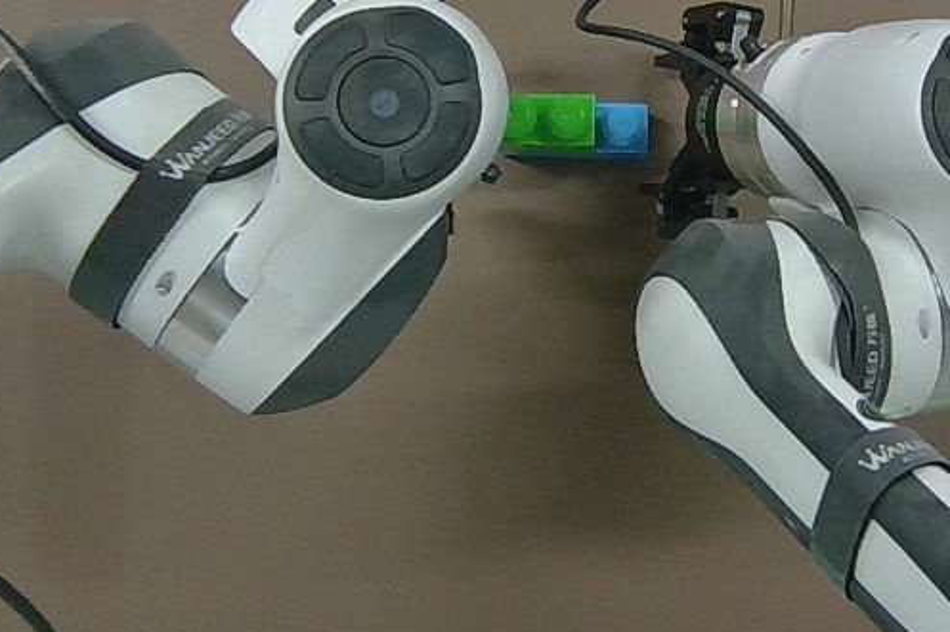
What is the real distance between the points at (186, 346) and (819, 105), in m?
0.282
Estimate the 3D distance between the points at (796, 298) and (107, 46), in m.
0.284
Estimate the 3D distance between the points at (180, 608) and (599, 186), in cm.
37.3
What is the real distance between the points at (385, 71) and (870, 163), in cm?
21.4
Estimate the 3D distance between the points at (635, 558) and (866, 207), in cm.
34.8
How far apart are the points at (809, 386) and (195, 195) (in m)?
0.239
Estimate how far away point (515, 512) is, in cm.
83.0
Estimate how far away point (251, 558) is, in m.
0.828
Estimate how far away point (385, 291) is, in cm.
49.8
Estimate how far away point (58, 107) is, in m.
0.472
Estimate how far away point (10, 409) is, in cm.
83.5
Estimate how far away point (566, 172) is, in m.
0.856
